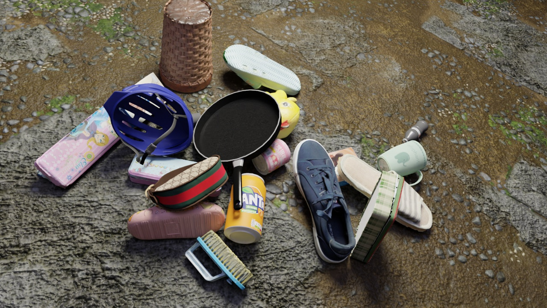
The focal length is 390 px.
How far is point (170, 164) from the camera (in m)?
0.891
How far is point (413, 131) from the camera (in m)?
1.111
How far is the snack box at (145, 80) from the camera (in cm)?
98.7
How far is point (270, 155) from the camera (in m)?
0.933
